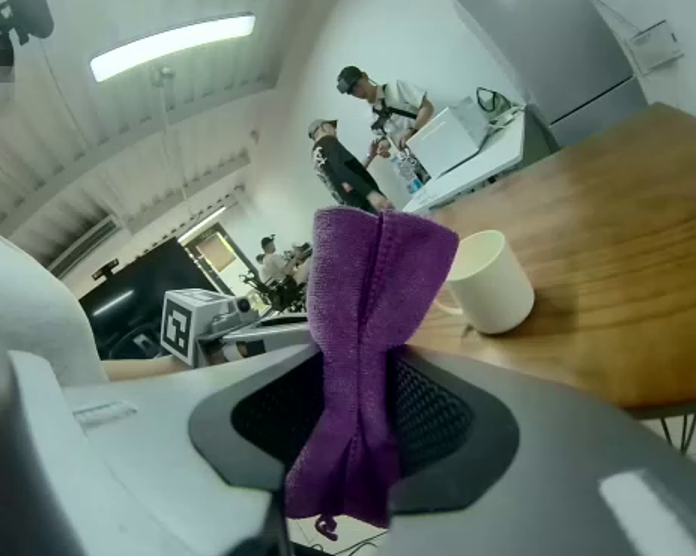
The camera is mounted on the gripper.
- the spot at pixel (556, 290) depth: 22 centimeters
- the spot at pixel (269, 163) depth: 365 centimeters
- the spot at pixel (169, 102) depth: 165 centimeters
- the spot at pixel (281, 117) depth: 271 centimeters
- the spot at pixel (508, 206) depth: 43 centimeters
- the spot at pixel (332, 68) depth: 176 centimeters
